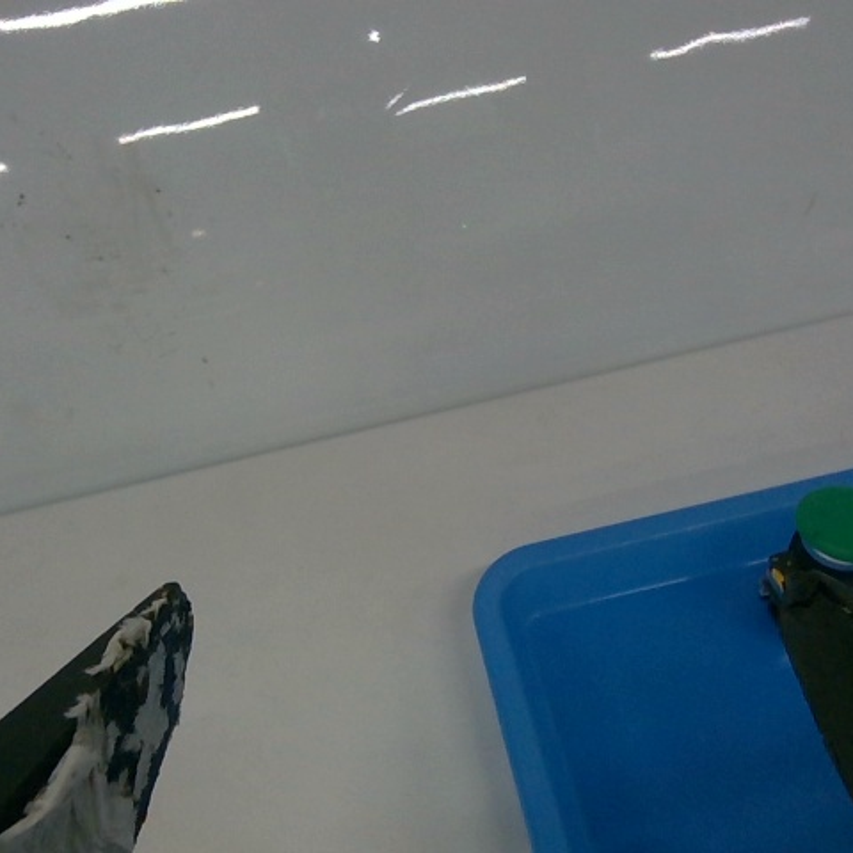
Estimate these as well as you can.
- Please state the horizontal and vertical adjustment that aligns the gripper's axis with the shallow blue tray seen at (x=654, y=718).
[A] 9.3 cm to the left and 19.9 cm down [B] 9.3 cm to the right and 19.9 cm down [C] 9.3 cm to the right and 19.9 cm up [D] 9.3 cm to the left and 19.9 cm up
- B
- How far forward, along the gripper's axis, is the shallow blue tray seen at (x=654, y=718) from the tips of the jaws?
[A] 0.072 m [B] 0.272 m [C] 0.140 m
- C
